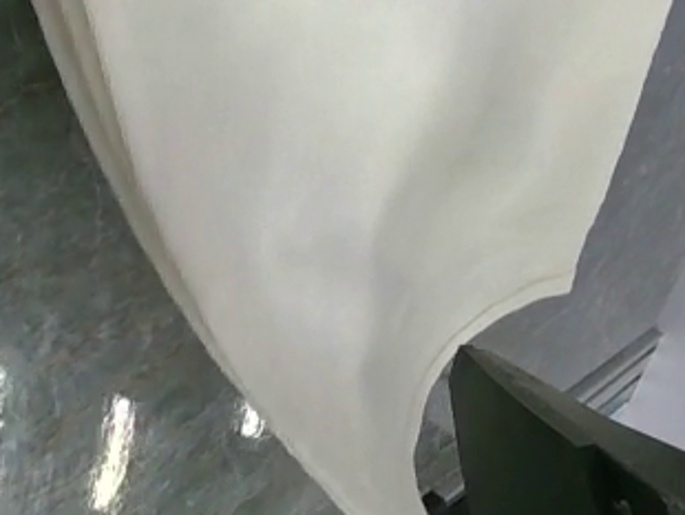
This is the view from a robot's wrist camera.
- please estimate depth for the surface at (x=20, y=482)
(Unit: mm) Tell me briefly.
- The surface at (x=20, y=482) has a depth from the camera of 194 mm.
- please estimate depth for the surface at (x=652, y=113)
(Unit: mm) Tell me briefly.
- The surface at (x=652, y=113) has a depth from the camera of 460 mm.
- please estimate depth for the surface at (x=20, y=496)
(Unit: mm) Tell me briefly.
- The surface at (x=20, y=496) has a depth from the camera of 196 mm.
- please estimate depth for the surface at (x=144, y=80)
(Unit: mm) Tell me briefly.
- The surface at (x=144, y=80) has a depth from the camera of 156 mm.
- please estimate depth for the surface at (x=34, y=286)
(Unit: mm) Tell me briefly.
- The surface at (x=34, y=286) has a depth from the camera of 169 mm.
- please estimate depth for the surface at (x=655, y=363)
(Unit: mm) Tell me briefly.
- The surface at (x=655, y=363) has a depth from the camera of 822 mm.
